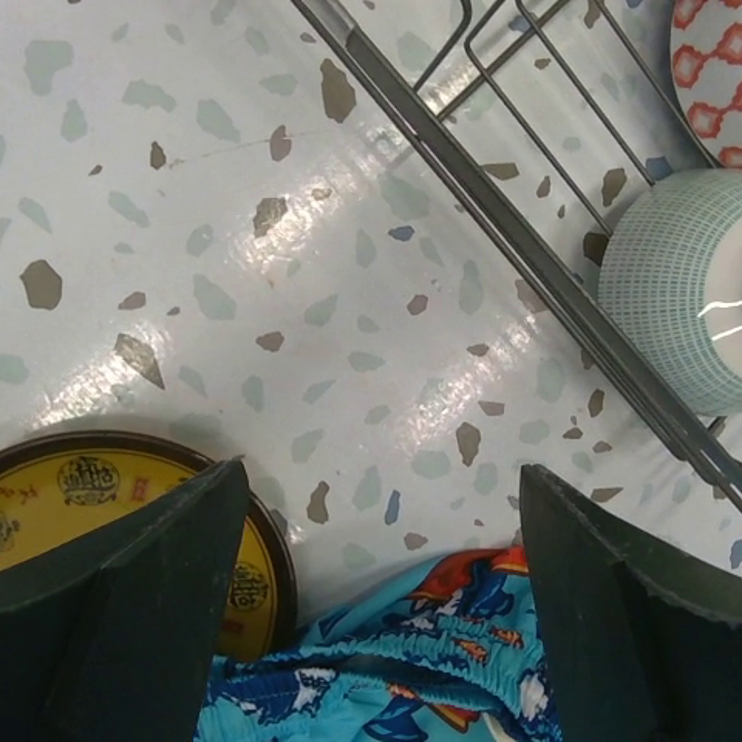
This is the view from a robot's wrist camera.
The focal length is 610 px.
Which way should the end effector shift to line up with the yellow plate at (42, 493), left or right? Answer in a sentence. I'd say left.
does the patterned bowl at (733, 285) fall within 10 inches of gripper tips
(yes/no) yes
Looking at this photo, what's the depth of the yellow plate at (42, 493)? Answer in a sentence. The yellow plate at (42, 493) sits about 9.3 inches away.
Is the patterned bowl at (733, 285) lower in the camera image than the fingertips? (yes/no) No.
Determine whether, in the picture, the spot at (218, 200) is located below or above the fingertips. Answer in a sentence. The spot at (218, 200) appears above the fingertips in the picture.
